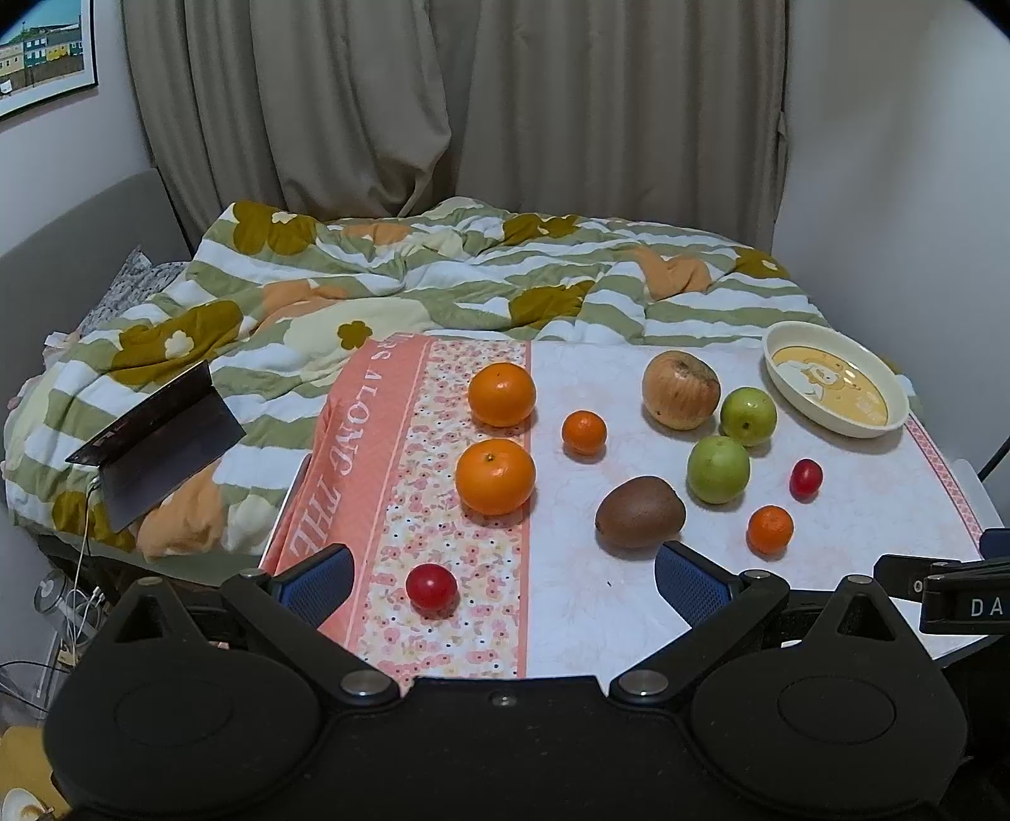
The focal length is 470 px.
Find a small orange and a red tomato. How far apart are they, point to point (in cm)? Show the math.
Small orange: pixel (496, 474), depth ≈ 32.6 cm
Red tomato: pixel (429, 583), depth ≈ 28.2 cm
Gap across the image ≈ 7.7 cm
Depth gap = 32.6 − 28.2 = 4.4 cm
Distance = √(gap across the image² + depth gap²) = √(7.7² + 4.4²) = 8.9 cm
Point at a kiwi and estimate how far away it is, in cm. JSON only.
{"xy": [639, 514], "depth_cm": 30.5}
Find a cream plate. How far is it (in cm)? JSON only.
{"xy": [829, 377], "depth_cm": 46.4}
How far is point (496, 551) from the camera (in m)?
0.33
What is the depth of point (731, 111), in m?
1.13
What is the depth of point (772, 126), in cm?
107.1
